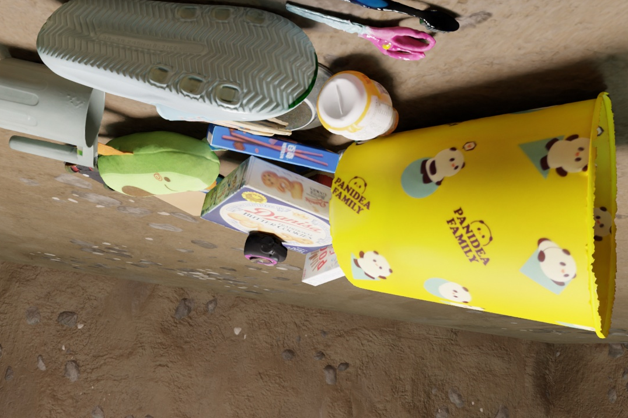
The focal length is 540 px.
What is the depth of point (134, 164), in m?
0.712
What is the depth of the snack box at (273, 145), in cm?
67.3
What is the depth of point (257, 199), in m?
0.729
